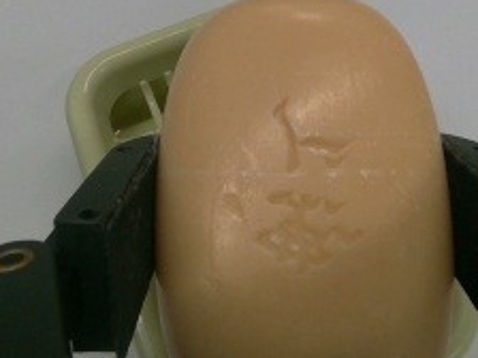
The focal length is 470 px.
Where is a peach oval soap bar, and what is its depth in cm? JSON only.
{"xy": [306, 233], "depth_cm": 7.2}
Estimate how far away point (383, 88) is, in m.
0.081
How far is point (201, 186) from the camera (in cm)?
7.6
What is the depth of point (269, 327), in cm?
6.9
